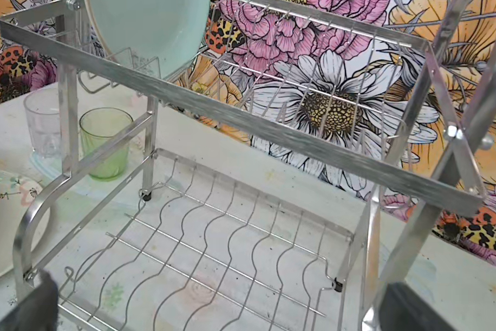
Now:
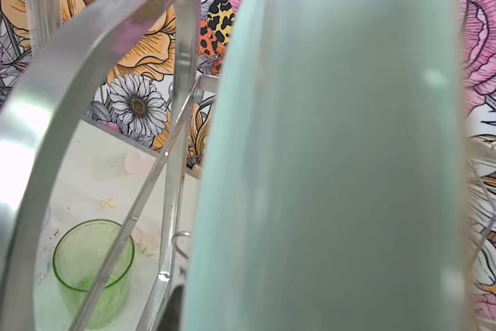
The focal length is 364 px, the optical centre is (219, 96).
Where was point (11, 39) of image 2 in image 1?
hidden
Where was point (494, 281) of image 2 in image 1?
hidden
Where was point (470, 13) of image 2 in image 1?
out of view
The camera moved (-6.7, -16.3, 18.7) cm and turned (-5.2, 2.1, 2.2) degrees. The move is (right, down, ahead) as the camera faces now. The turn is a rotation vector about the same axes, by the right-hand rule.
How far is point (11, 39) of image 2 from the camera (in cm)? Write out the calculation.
In image 1: hidden, so can't triangulate
Depth ≈ 62.5 cm
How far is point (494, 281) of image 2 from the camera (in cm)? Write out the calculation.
In image 1: hidden, so can't triangulate
Depth ≈ 49.4 cm
